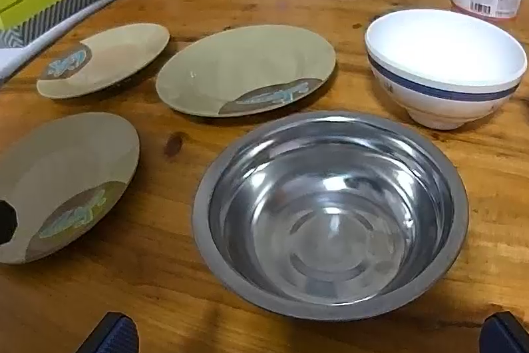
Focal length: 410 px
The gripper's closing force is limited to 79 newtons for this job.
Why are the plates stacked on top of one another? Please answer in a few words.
They are not stacked; they lie separately.
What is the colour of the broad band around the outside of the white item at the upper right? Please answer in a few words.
Dark blue
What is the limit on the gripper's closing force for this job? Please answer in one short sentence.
The closing force is limited to 79 newtons.
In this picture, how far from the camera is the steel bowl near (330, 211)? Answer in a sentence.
I'd estimate 9.0 inches.
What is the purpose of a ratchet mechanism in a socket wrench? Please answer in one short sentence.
It allows the wrench to turn a fastener in one direction while swinging back freely in the other.
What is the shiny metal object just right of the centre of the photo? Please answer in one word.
Bowl
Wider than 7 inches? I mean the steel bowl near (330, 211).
no
